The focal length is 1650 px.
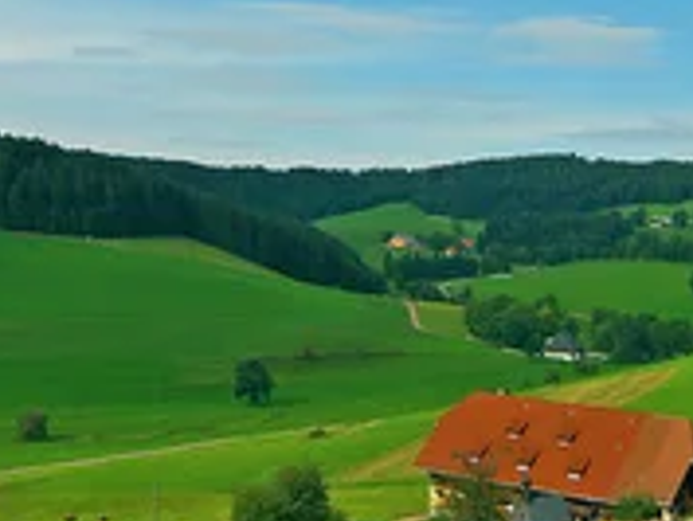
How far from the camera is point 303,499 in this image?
80.1 m

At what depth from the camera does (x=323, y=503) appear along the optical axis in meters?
80.8

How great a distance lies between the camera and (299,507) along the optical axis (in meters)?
79.5

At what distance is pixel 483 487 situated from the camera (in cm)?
7203
